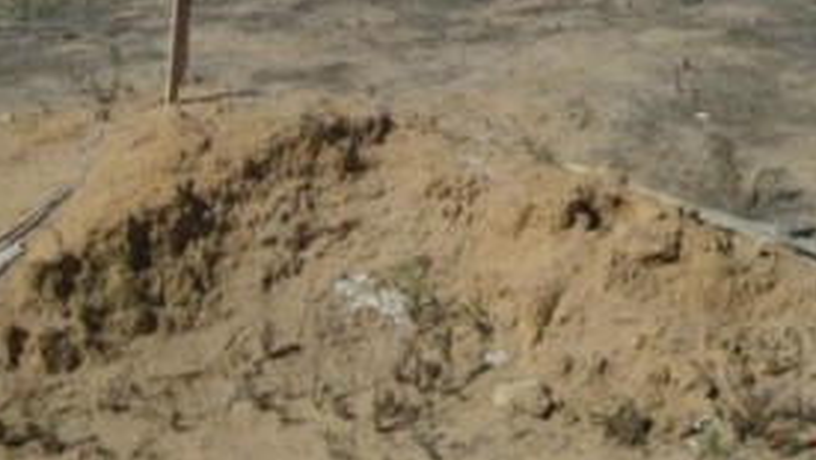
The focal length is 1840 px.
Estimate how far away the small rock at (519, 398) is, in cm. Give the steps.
Opposite edges: (492, 391), (554, 405)
Actual size ≈ 23.8 cm
Size in the image = √((554 - 492)² + (405 - 391)²) = 64 px
Distance from the camera = focal length × actual size / size in the image = 1840 × 23.8 / 64 = 684.2 cm
